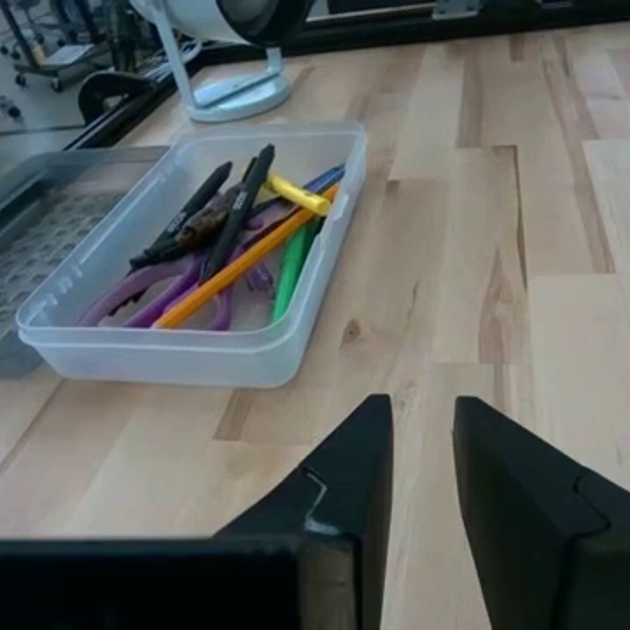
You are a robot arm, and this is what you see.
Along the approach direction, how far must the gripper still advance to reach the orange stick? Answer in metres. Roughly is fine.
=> 0.18 m
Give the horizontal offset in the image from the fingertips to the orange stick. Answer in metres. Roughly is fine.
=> 0.09 m left
